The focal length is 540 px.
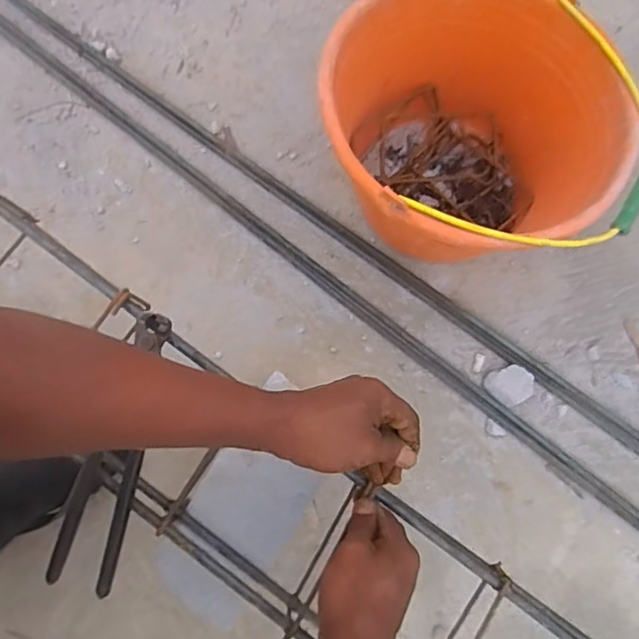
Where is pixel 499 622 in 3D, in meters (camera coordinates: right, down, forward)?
(0.212, 0.356, 0.647)

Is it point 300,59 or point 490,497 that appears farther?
point 300,59

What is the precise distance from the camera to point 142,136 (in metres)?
0.765

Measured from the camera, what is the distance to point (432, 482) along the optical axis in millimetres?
666

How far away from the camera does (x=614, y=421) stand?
68.9 centimetres

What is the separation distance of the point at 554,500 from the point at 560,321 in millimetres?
224

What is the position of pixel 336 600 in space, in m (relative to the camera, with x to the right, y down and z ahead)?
(0.012, 0.196, 0.383)

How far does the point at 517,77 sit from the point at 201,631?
739mm

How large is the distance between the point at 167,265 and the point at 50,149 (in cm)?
24.8

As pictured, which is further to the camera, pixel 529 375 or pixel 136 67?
pixel 136 67

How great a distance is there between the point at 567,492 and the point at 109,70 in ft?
2.773

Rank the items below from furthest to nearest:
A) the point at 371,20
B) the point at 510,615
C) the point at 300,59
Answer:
the point at 300,59, the point at 510,615, the point at 371,20

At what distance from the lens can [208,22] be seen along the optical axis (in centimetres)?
80.4

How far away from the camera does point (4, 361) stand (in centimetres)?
29.2

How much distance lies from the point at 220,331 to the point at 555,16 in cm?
51.5

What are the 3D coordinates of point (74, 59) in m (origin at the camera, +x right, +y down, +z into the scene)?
(-0.360, -0.382, 0.792)

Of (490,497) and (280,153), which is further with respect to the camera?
(280,153)

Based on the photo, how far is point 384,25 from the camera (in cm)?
57.8

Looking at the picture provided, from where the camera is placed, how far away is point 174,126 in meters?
0.770

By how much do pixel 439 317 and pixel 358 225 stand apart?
165 mm

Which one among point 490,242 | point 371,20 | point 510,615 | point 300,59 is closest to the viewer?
point 490,242

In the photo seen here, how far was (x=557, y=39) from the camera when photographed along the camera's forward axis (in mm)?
551

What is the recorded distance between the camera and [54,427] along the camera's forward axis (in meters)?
0.310
